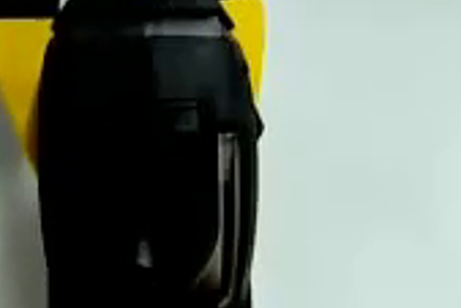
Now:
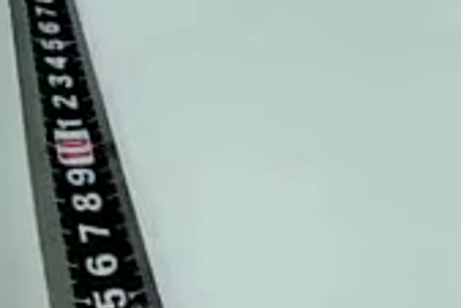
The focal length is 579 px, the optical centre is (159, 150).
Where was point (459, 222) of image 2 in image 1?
out of view
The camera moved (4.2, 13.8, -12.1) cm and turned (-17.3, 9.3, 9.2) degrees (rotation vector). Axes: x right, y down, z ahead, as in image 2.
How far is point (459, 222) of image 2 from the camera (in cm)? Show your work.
Match in image 1: out of view, so can't triangulate
Depth by eye ≈ 16.2 cm
